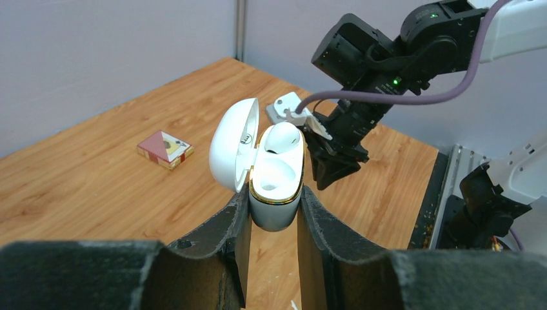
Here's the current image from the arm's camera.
Of point (386, 62) and point (451, 208), the more distant from the viewpoint is point (451, 208).
The camera is separated from point (260, 194) by 11 centimeters.
The distance from the camera to point (312, 213) is 10 centimeters.
Point (269, 135) lies at roughly 13 centimeters from the camera.
Measured in 3D, the distance from point (312, 213) to point (260, 194) is 2 centimeters.
The camera sees point (298, 159) at a depth of 13 centimeters.
